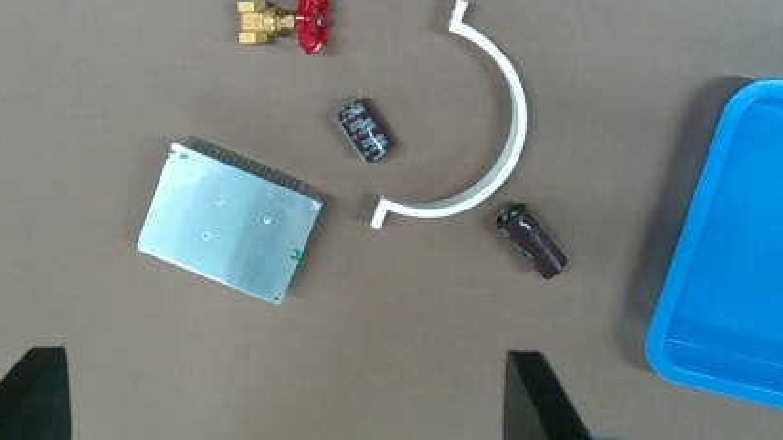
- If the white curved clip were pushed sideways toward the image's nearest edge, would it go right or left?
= right
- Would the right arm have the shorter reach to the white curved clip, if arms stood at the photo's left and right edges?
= yes
